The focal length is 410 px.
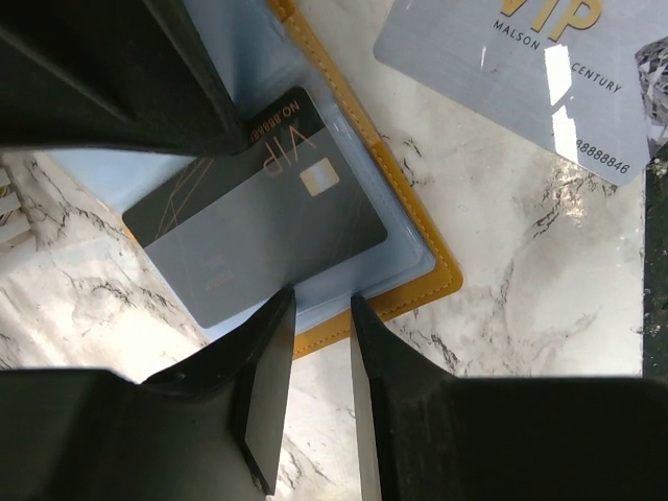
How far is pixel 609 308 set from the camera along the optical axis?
0.140 metres

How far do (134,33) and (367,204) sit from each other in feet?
0.254

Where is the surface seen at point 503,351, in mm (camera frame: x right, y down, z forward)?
(64, 37, 156)

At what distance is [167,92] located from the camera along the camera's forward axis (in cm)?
9.4

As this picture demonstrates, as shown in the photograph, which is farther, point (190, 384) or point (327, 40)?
point (327, 40)

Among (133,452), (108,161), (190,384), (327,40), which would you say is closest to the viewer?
(133,452)

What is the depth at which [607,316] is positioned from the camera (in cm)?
14.1

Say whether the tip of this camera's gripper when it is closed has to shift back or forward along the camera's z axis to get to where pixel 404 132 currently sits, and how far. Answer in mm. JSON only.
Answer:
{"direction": "back", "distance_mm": 23}

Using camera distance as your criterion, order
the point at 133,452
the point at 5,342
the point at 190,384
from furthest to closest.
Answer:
the point at 5,342 → the point at 190,384 → the point at 133,452

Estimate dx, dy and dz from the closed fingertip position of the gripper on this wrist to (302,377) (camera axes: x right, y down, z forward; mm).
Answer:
(-9, 36, 33)

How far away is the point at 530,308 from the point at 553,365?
0.028 m

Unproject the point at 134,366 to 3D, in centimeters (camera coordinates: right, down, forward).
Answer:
(-10.1, 5.5, 20.1)

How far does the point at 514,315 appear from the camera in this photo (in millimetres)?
148

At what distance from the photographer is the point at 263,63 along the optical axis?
118mm

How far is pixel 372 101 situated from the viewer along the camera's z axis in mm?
124

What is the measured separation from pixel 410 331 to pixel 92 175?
0.133 meters

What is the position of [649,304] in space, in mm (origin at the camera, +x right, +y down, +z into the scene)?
(106, 17, 137)

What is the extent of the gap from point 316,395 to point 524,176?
12.6 centimetres

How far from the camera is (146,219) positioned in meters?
0.148

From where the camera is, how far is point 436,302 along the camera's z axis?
0.498ft

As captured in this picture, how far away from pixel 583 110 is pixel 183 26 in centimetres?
10.6

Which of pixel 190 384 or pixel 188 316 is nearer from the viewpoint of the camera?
pixel 190 384

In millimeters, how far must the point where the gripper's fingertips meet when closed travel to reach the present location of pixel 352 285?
15

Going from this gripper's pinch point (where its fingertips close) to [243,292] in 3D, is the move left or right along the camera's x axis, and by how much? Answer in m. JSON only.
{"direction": "left", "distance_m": 0.029}

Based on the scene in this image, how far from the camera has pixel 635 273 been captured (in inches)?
5.23
